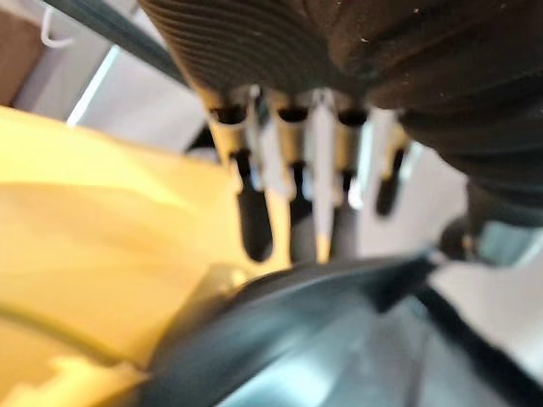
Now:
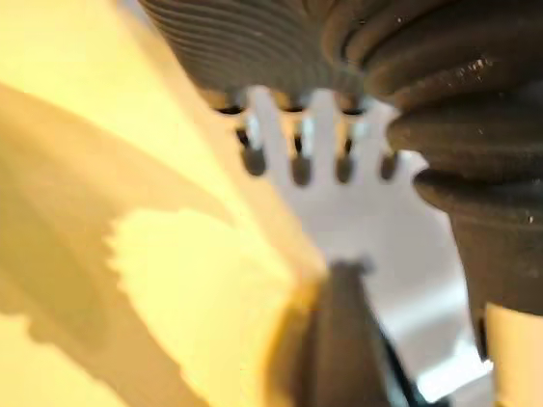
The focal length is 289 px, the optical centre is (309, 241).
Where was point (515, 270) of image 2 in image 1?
on the gripper
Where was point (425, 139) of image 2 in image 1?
on the gripper
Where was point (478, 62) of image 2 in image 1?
on the gripper
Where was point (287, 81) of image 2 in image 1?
on the gripper
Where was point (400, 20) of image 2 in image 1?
on the gripper
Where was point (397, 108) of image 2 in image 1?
on the gripper
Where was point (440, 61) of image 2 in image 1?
on the gripper
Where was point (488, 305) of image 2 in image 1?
on the gripper
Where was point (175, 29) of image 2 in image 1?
on the gripper
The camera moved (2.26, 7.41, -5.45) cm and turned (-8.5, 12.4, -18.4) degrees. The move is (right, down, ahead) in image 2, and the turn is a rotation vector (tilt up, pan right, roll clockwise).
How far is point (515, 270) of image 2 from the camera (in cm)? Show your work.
In image 1: it moves with the camera, so can't triangulate
Depth by eye: about 5.5 cm
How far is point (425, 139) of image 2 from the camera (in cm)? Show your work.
In image 1: it moves with the camera, so can't triangulate
Depth by eye: about 5.4 cm
